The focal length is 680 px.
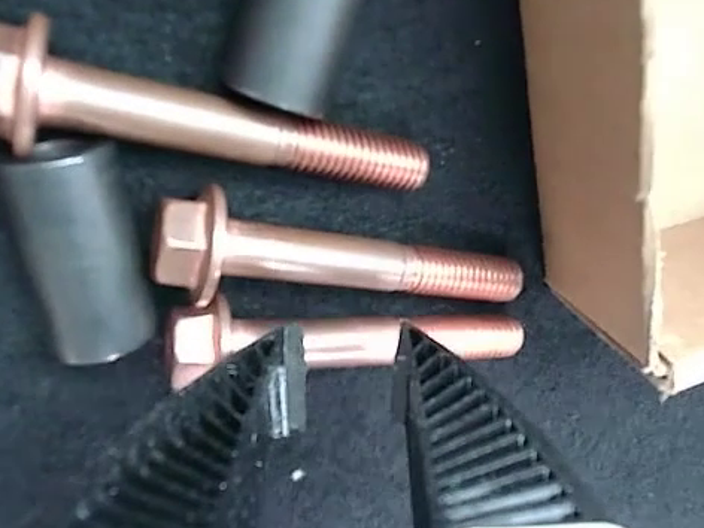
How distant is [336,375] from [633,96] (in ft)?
0.314

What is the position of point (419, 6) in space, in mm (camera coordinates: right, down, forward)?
(15, -56, 147)

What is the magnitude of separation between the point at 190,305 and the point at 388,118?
60 mm

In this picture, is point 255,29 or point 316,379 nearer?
point 255,29

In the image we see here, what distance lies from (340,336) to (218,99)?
60 millimetres

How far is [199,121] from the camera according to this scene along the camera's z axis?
12.9 cm

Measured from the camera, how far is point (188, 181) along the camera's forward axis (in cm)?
14.5

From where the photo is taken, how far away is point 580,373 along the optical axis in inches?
8.19

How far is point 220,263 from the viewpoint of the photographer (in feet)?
0.441

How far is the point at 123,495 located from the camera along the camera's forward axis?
0.287ft

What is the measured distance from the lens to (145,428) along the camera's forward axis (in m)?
0.097

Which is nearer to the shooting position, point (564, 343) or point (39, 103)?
point (39, 103)

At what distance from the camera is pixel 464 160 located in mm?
162

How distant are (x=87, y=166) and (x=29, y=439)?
7.0 cm

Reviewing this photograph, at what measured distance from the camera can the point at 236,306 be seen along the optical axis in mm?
155

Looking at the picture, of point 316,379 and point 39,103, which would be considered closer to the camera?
point 39,103

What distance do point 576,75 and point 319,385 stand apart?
9.5cm

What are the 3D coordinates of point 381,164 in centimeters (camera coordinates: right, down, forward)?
(0.6, -2.1, 14.5)

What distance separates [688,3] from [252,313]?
131 mm

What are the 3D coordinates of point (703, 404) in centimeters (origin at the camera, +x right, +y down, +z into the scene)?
(11.6, 4.7, 22.4)

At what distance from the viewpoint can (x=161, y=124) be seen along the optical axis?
0.415 ft
